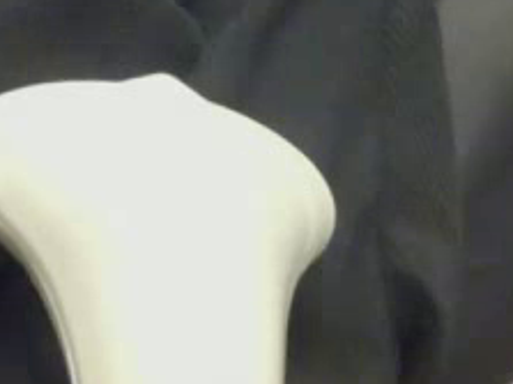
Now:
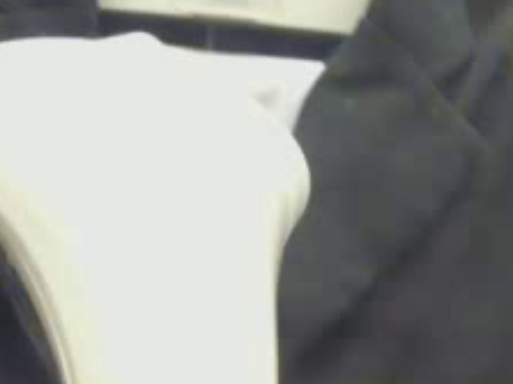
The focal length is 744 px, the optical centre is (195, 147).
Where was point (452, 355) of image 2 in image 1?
hidden
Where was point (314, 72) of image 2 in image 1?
out of view
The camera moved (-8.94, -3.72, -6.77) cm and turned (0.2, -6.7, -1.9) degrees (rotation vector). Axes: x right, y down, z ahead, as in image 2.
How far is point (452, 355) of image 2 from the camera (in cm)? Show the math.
In image 1: hidden, so can't triangulate
Depth by eye ≈ 28.4 cm
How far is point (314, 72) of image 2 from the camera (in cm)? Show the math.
In image 1: out of view, so can't triangulate
Depth by eye ≈ 29.7 cm
